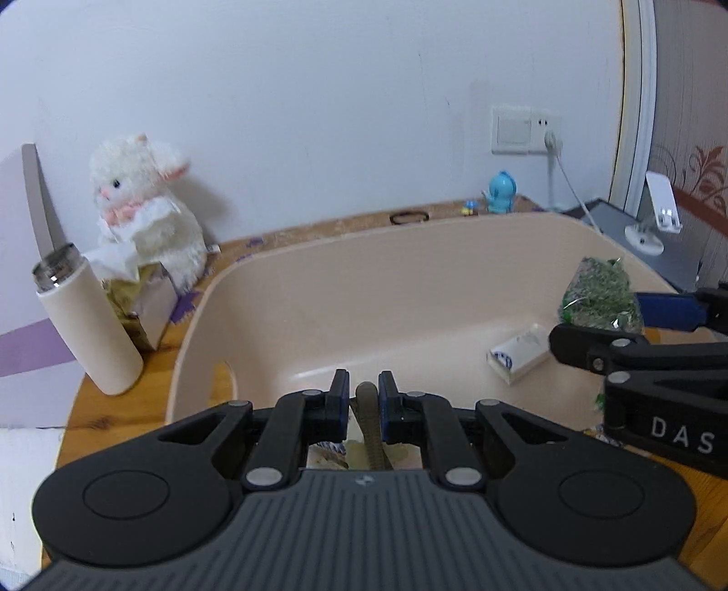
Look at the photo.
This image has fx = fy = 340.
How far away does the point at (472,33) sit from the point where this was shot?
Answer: approx. 0.416 metres
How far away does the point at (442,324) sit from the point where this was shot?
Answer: approx. 0.300 metres
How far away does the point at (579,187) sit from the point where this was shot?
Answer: approx. 0.649 metres
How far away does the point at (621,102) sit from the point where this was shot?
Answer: approx. 0.531 metres
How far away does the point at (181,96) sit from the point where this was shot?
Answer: approx. 0.378 metres
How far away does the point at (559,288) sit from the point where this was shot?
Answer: approx. 0.278 metres
